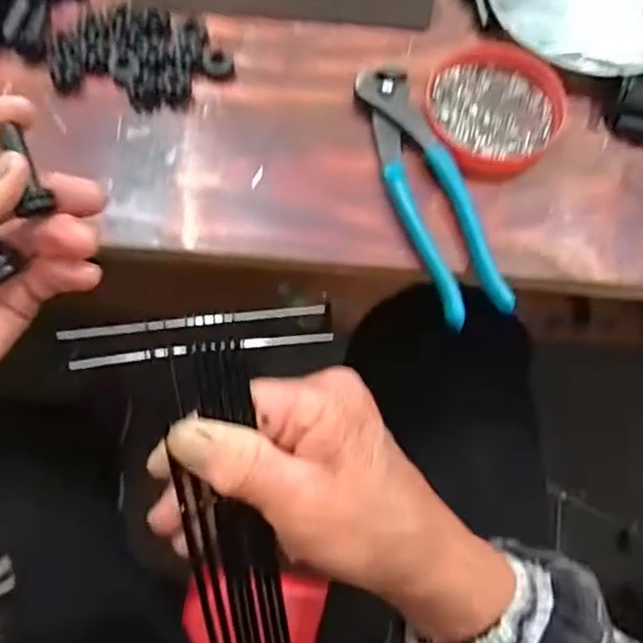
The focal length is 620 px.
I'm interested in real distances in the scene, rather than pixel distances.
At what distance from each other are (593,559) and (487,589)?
87.7cm

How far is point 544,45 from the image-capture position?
386 mm

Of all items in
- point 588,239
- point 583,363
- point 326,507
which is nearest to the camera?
point 326,507

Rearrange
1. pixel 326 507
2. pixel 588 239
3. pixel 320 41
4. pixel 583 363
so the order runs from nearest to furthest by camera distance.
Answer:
1. pixel 326 507
2. pixel 588 239
3. pixel 320 41
4. pixel 583 363

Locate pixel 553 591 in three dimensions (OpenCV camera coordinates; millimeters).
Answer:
(94, 109, 251)

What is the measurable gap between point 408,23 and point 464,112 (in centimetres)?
7.8

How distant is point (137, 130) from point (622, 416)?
1227 mm

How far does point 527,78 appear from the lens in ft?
1.250

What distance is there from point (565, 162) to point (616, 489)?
1.138m

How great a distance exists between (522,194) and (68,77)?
0.274m

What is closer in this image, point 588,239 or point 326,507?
point 326,507

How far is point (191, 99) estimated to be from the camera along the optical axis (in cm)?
37.2

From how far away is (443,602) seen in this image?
23.7 centimetres

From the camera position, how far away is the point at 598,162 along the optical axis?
1.227 feet

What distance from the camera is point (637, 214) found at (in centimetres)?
36.0

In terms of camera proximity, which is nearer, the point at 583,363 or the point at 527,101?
the point at 527,101

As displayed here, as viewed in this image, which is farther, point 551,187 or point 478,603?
point 551,187

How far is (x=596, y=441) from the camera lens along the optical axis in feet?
4.392

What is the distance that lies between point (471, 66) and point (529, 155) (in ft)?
0.233

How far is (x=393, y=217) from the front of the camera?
351 millimetres

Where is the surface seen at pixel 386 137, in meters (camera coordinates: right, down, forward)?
(0.038, -0.109, 0.365)

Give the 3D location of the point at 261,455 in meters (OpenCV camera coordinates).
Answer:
(-0.023, 0.051, 0.236)

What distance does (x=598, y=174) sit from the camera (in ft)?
1.214
